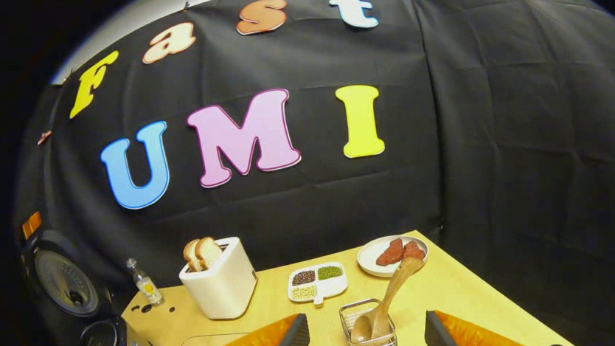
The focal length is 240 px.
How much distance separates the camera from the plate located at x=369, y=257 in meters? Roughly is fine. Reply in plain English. Roughly 0.60 m.
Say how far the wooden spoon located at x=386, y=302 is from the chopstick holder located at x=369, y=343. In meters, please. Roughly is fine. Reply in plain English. I get 0.08 m.
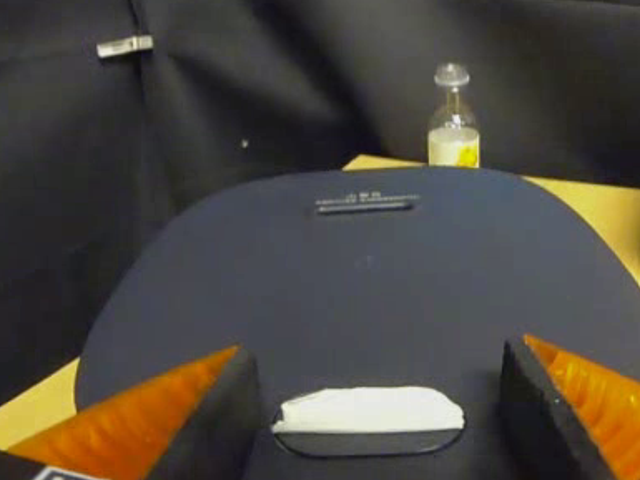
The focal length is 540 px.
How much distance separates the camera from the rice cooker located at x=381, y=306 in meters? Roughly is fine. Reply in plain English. Roughly 0.20 m.
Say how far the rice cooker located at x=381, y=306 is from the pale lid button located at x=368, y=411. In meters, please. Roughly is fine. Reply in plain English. I get 0.06 m.
